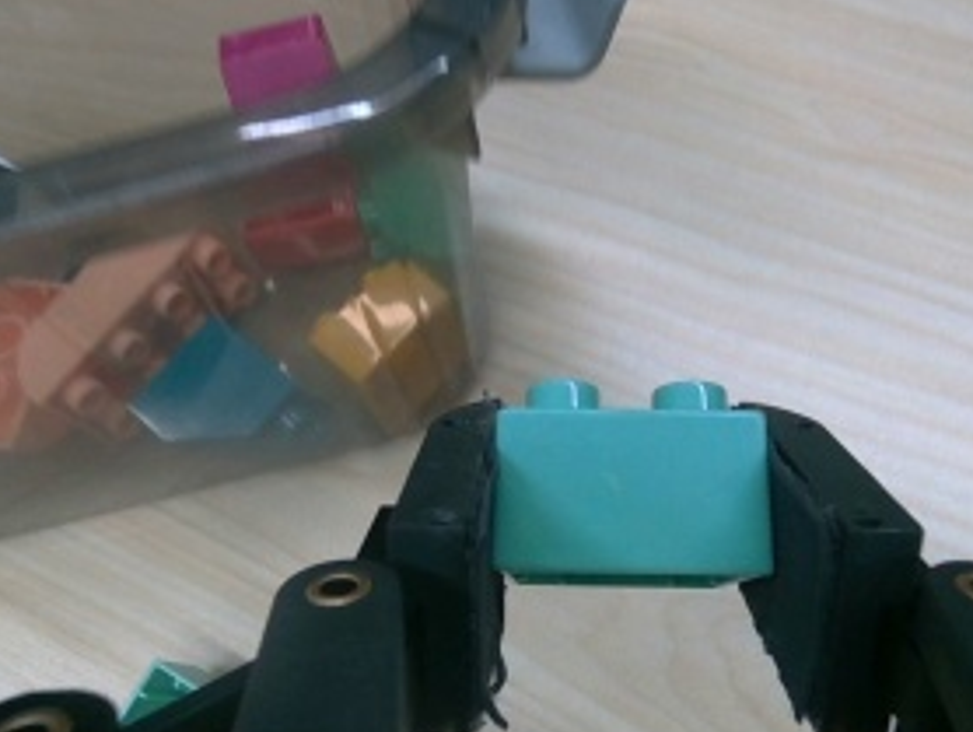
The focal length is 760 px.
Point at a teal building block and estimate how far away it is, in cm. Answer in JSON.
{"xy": [631, 488], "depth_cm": 8.8}
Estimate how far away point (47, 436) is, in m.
0.15
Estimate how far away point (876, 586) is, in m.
0.07
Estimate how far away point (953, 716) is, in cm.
6.1
